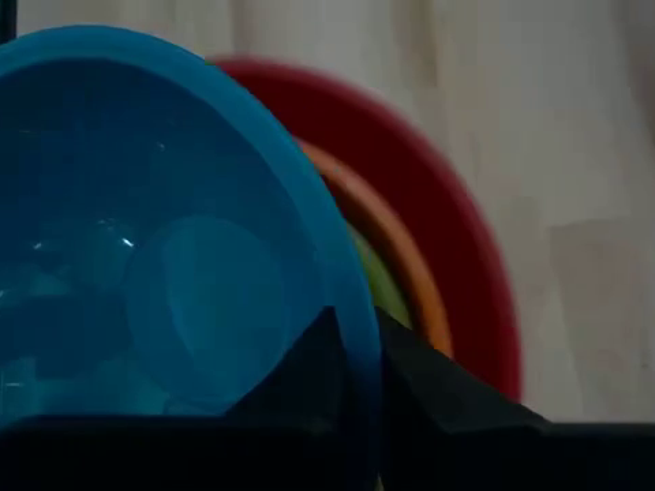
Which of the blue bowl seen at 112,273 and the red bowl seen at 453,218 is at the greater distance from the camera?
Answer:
the red bowl
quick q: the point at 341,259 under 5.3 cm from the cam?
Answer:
no
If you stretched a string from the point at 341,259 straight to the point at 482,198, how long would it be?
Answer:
22.1 cm
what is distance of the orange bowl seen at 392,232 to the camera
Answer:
18.7 cm
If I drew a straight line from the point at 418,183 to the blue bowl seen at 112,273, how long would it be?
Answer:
12.1 cm
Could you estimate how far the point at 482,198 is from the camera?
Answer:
28.1 cm
